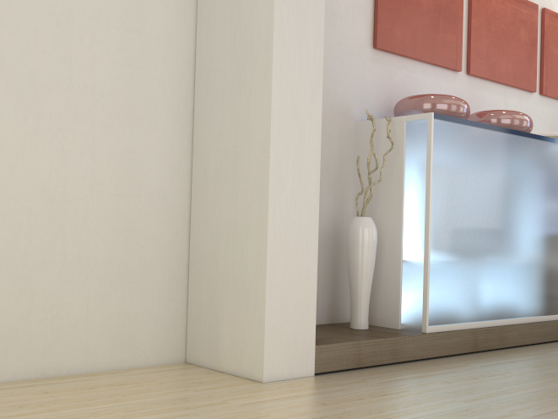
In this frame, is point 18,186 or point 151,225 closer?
point 18,186

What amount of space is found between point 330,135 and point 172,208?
133 centimetres

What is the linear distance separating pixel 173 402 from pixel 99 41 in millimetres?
1940

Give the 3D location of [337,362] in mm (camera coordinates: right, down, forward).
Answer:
(323, 848, 4120)

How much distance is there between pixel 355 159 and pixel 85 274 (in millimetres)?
2107

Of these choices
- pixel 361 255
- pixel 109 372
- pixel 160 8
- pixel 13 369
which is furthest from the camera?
pixel 361 255

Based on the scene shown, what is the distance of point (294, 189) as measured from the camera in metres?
3.93

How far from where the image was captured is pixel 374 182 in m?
5.06

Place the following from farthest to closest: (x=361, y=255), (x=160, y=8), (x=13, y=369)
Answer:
(x=361, y=255), (x=160, y=8), (x=13, y=369)

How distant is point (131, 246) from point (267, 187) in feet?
2.83

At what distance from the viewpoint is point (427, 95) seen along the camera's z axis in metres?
5.04

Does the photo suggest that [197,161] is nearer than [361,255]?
Yes

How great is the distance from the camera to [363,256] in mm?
4733

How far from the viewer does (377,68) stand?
5390mm

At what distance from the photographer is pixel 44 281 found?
3.82 metres

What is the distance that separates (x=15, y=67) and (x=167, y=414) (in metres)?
1.87

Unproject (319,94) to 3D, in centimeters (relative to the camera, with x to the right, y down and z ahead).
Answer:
(22, -62, 405)

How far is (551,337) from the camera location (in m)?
5.57

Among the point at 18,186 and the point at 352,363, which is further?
the point at 352,363

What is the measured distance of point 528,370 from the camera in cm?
434

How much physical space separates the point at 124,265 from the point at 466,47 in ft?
11.4

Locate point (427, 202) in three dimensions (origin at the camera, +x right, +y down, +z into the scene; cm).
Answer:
(94, -5, 470)

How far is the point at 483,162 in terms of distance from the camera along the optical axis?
5064 millimetres
